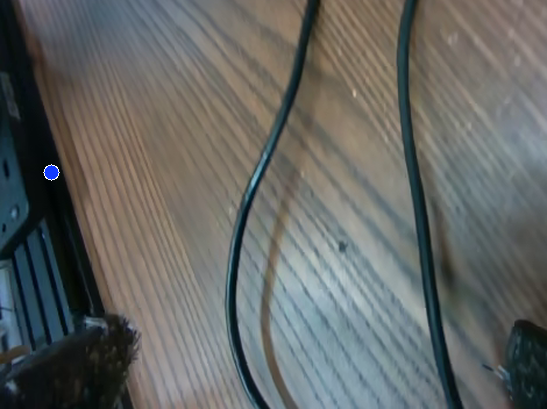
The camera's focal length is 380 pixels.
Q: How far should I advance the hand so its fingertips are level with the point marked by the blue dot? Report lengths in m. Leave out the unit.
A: 0.181
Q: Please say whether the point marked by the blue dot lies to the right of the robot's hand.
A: No
